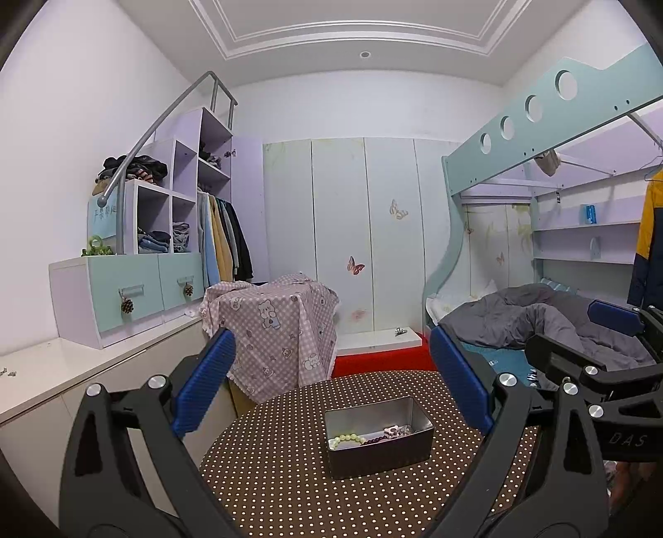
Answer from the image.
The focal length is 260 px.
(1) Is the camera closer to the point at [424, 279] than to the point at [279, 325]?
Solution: nope
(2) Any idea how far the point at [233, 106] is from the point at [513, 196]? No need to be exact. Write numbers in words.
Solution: eight feet
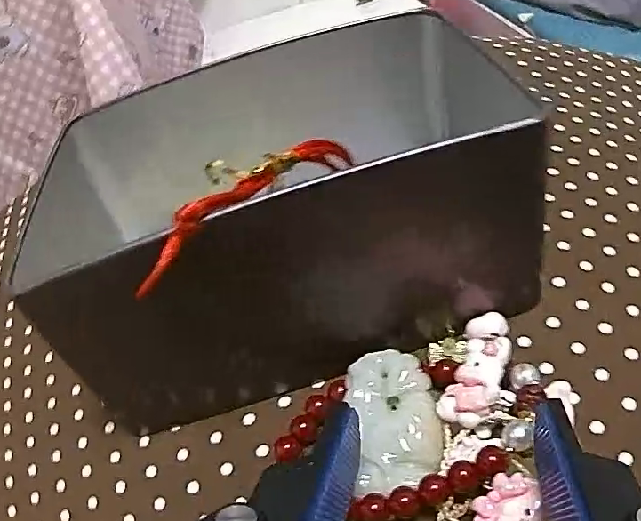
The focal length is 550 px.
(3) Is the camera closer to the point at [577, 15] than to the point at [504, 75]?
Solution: nope
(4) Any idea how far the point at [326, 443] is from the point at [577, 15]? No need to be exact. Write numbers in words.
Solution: four feet
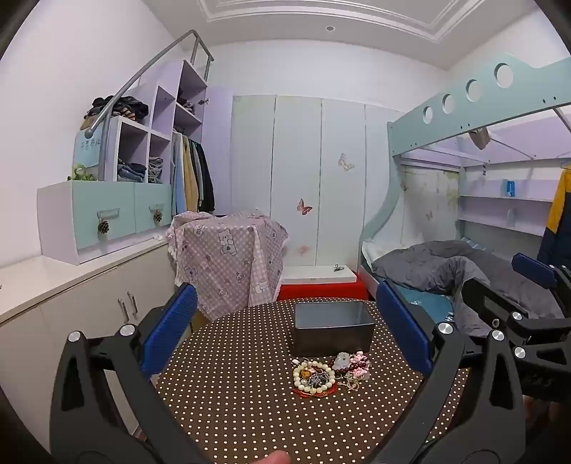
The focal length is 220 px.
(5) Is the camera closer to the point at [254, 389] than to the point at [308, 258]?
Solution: yep
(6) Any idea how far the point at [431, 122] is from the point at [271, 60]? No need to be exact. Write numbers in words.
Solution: five feet
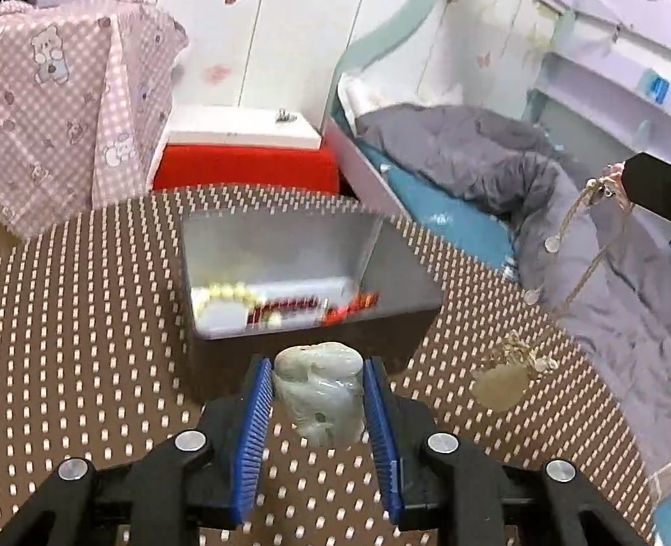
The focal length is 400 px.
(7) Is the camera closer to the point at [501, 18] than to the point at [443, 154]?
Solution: nope
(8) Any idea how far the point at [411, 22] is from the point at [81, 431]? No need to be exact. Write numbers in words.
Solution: six feet
